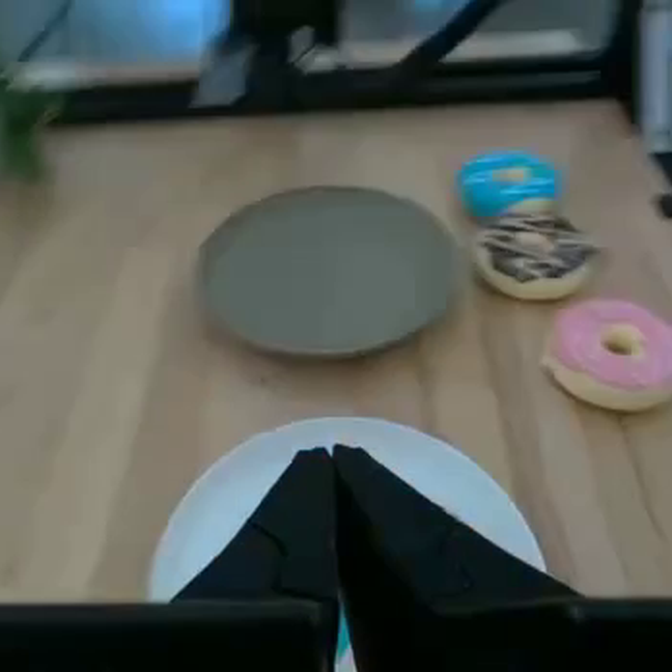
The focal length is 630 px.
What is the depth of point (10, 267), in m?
0.54
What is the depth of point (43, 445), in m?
0.41
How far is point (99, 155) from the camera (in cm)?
65.2
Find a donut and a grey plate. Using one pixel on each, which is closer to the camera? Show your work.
Donut: pixel (618, 356), depth ≈ 38.4 cm
Grey plate: pixel (331, 263), depth ≈ 50.0 cm
Depths: 38.4 < 50.0
Closer: donut
